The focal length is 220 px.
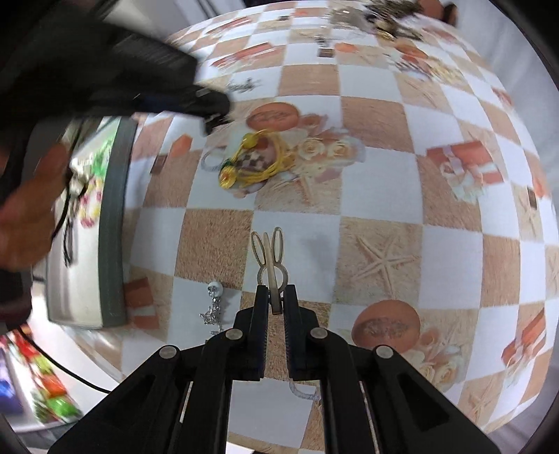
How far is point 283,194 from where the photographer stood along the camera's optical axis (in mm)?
165

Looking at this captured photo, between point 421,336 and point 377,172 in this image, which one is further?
point 377,172

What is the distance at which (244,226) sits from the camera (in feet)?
0.549

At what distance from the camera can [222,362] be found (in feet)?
0.203

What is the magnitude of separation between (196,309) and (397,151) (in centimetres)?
21.6

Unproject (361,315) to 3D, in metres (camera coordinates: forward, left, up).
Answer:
(0.134, -0.061, -0.054)

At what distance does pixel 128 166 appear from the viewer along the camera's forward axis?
0.224m

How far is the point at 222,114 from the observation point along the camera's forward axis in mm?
141

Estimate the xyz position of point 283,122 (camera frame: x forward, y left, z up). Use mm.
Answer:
(180, -9, 108)

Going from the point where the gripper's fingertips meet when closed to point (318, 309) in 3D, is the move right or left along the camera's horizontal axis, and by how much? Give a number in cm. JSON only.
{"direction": "right", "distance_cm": 3.0}

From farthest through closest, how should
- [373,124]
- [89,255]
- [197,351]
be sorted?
[89,255] → [373,124] → [197,351]

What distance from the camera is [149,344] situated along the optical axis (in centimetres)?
16.7

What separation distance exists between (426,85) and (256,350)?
0.299 meters

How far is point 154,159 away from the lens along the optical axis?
213mm

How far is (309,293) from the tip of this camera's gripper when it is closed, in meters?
0.029

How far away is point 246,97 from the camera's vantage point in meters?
0.199

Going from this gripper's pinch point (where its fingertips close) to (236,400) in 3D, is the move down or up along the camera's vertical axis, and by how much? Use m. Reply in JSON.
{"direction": "down", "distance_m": 0.096}

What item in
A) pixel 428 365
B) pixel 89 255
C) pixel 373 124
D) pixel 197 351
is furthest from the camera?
pixel 89 255

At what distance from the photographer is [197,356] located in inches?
2.73

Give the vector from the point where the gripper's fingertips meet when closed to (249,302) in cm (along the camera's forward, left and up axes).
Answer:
(2.6, 2.0, -1.1)

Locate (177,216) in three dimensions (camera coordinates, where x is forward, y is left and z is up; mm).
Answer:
(186, 90, 20)

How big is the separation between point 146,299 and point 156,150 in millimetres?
171

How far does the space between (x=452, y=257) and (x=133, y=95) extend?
0.868 feet

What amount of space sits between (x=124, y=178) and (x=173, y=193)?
9.8 centimetres

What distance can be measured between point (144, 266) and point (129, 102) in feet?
0.495

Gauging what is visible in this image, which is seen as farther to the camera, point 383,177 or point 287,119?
point 287,119
